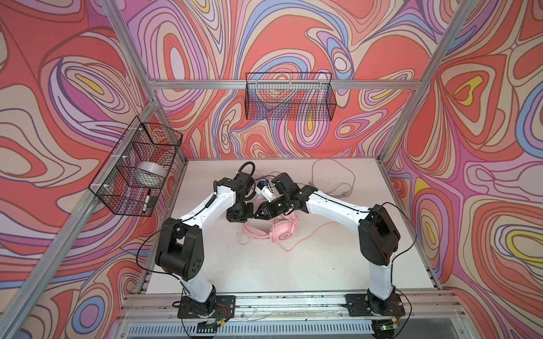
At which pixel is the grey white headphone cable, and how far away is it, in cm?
(354, 180), 114.1 cm
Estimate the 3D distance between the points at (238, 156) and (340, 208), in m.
0.838
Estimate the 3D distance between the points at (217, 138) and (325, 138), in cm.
61.6
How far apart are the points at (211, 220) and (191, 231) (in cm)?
8.1
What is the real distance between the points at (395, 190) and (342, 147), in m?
0.378
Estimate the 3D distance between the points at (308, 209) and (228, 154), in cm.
75.3
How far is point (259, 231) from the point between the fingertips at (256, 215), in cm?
6.6
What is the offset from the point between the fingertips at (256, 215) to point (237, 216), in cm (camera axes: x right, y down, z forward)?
-6.6, -1.1, -6.7
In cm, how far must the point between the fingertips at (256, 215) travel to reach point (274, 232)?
10.5
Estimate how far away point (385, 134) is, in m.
1.181
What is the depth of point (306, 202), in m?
0.635
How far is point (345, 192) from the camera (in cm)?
107.1
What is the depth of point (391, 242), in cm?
51.6
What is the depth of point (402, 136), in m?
1.106
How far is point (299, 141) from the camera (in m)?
1.206
